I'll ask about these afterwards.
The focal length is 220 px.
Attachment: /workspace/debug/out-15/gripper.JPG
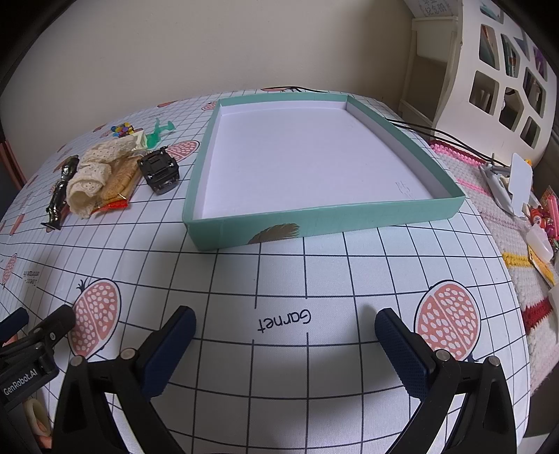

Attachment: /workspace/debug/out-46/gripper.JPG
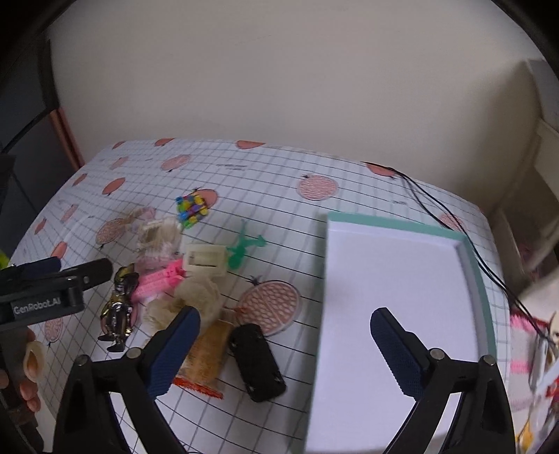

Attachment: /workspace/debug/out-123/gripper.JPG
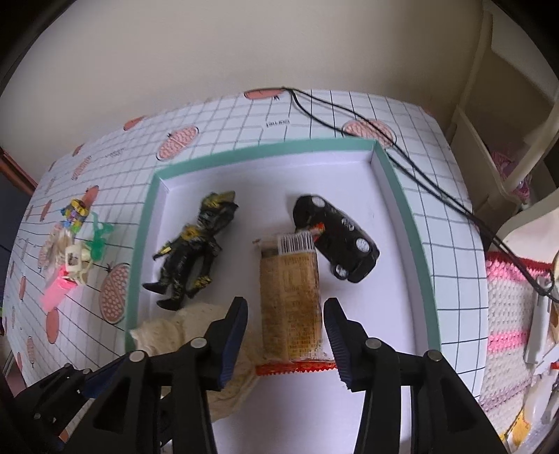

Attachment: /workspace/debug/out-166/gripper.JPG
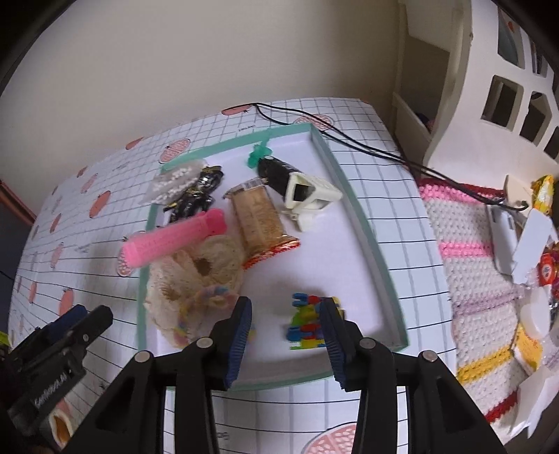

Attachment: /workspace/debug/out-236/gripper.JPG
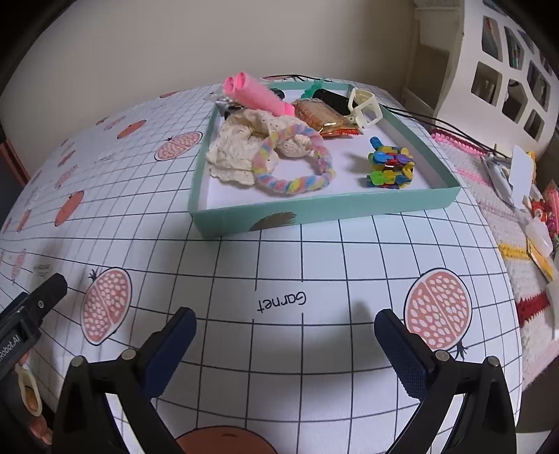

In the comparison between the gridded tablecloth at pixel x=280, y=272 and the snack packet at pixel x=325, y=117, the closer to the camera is the gridded tablecloth.
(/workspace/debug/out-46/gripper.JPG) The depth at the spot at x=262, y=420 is 6.0 inches.
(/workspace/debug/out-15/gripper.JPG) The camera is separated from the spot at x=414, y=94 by 16.1 inches.
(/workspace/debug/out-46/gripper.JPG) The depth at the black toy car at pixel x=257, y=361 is 6.5 inches.
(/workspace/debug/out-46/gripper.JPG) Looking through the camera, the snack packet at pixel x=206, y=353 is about 6.7 inches away.
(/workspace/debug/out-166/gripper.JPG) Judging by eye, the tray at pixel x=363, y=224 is 7.4 inches from the camera.
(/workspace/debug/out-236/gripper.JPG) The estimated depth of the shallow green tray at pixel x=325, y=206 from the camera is 5.7 inches.
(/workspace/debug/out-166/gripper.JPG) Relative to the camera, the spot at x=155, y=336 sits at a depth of 7.2 inches.
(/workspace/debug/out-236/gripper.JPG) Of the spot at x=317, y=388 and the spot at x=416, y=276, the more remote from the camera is the spot at x=416, y=276.
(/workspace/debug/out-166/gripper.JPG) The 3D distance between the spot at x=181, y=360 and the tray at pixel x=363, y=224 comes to 7.0 inches.
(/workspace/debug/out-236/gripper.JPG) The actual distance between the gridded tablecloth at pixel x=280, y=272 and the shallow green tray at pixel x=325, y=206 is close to 2.1 inches.
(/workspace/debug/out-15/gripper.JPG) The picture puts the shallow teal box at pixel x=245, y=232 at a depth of 5.2 inches.
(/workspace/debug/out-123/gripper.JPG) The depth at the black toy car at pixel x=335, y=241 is 5.5 inches.
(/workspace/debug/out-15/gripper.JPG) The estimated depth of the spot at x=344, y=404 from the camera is 3.3 inches.
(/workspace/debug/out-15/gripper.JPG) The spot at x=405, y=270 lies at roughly 5.2 inches from the camera.
